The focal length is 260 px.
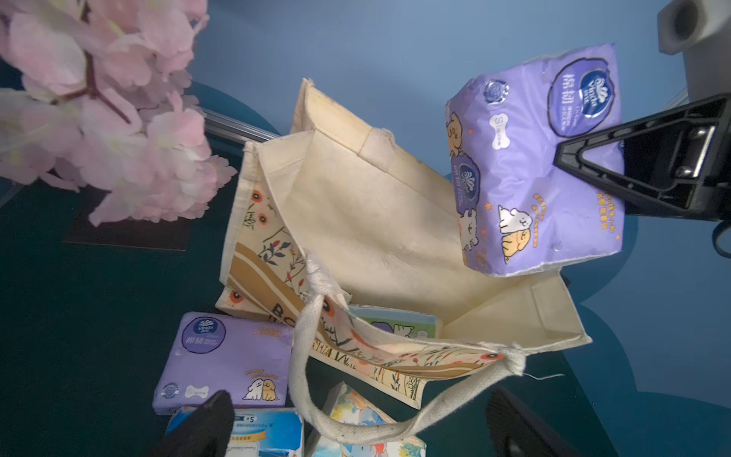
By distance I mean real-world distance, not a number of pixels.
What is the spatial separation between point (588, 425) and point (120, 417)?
81.1cm

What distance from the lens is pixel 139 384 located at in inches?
11.45

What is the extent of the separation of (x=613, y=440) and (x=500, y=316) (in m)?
0.55

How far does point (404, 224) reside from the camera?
0.33 meters

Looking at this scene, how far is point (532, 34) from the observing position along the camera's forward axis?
469 millimetres

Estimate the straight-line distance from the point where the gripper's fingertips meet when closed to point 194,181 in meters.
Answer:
0.16

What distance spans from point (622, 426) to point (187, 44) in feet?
2.96

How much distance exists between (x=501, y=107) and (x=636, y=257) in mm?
667

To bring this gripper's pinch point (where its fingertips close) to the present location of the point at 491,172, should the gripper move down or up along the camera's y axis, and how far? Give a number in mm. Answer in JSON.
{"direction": "up", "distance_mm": 95}

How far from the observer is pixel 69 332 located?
11.44 inches

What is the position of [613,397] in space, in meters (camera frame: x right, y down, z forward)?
(0.557, 0.335, 0.564)

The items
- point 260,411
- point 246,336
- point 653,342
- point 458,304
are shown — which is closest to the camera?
point 260,411

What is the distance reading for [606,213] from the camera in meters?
0.19

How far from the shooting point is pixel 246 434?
251 millimetres

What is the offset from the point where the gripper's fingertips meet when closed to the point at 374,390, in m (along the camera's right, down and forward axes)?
(0.018, 0.175, 0.303)

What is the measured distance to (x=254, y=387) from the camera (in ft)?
0.93

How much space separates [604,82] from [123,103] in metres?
0.30

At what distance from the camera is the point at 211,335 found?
0.29 meters

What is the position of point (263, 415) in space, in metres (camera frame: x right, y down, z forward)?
(-0.104, 0.176, 0.267)

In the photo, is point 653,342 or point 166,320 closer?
point 166,320

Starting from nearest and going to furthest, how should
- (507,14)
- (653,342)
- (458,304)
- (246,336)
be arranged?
(246,336), (458,304), (507,14), (653,342)

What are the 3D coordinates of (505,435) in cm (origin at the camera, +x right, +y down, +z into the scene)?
(4.5, 5.9, 8.0)

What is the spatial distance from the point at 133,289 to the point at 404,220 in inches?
14.48

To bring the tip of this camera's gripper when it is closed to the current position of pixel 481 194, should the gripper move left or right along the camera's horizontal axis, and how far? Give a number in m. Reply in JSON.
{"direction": "right", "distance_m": 0.092}

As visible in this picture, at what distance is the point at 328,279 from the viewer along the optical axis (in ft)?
0.55

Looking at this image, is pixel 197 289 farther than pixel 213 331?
Yes

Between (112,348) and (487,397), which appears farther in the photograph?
(487,397)
